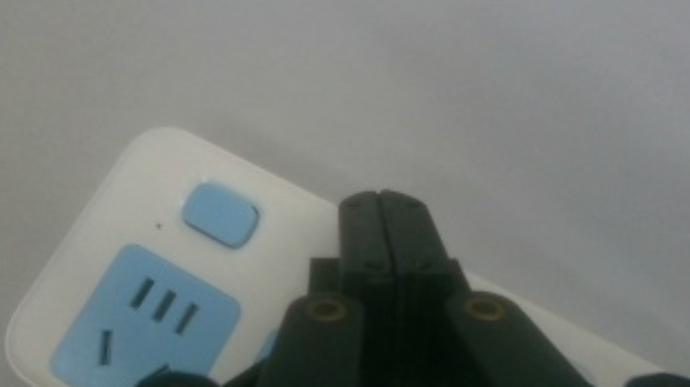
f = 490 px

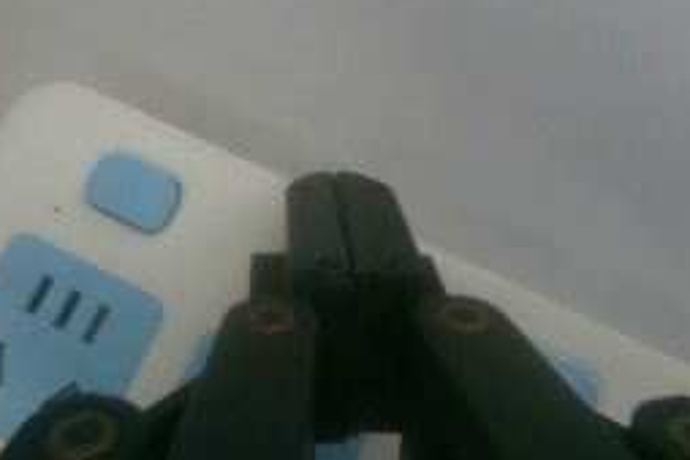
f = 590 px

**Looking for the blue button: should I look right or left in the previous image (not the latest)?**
Left

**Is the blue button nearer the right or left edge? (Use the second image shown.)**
Left

